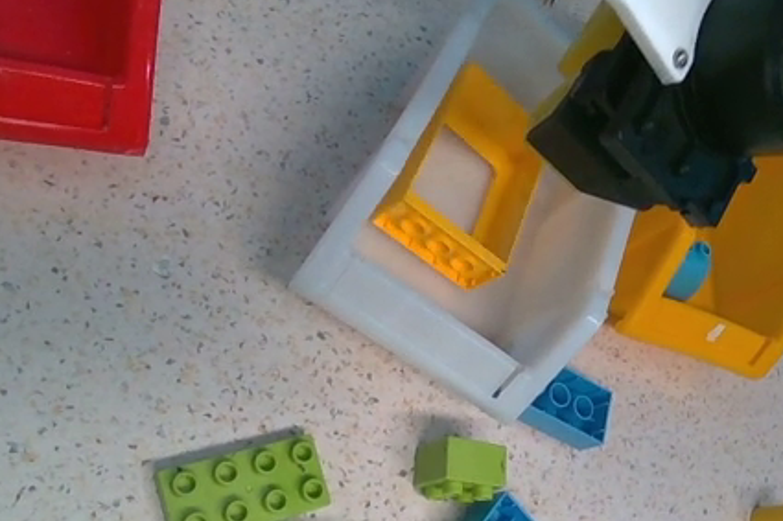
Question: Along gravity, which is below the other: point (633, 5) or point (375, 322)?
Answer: It's point (375, 322).

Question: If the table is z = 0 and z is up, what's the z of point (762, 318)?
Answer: Its height is 3.9 cm.

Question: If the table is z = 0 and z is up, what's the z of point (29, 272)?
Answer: Its height is 0.0 cm.

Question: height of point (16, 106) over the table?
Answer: Its height is 4.0 cm.

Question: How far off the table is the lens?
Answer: The camera is at 30.2 cm.

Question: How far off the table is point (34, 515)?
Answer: Its height is 0.0 cm.

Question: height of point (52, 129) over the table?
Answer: It's 3.5 cm up.

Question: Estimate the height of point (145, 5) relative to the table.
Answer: It's 6.9 cm up.

